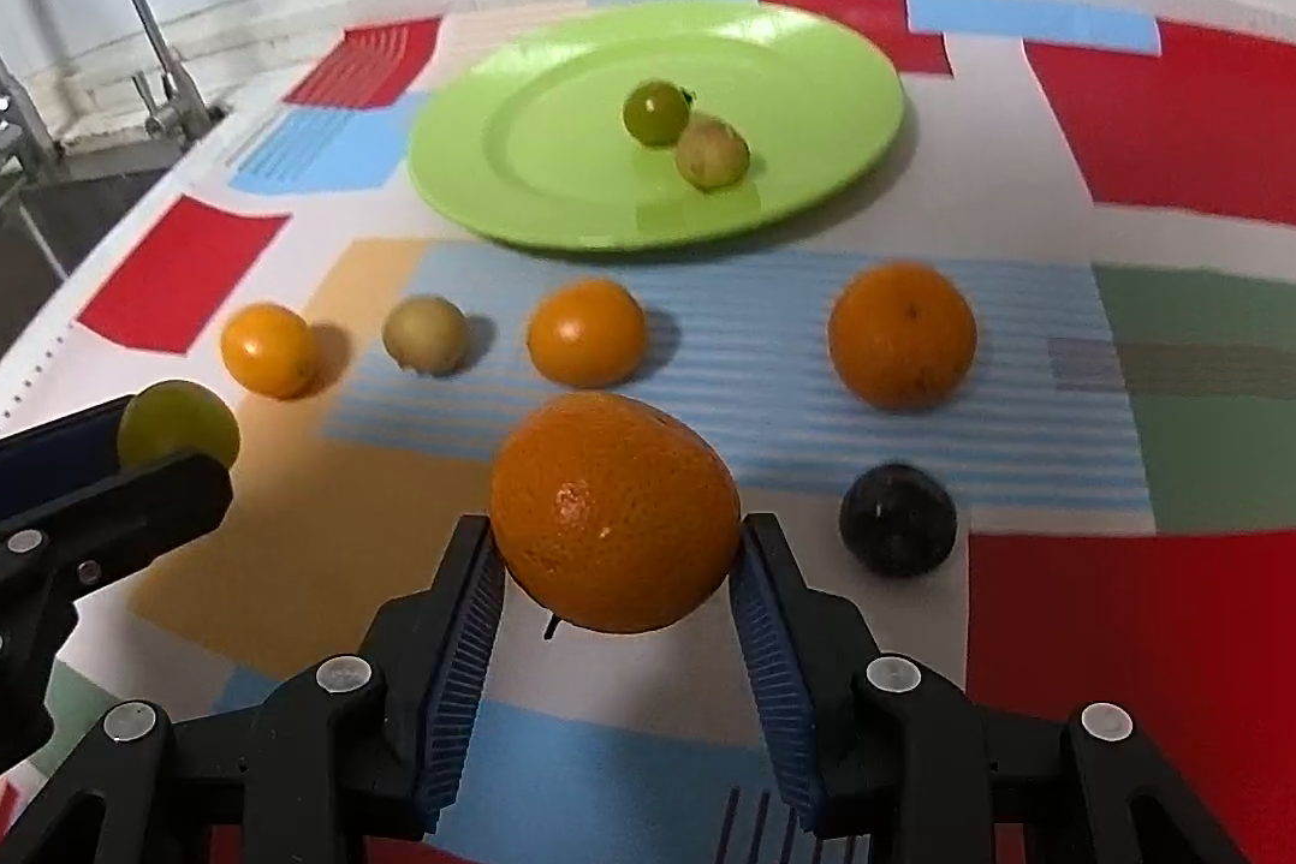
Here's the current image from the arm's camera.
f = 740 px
To crop this photo so the large orange near (614, 508) stays in but the green lime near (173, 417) is cut off, which side should I trim from, left or right?

Left.

If x were measured rightward from the left edge, which of the green lime and the image centre would have the higher x, the centre or the object?

The centre.

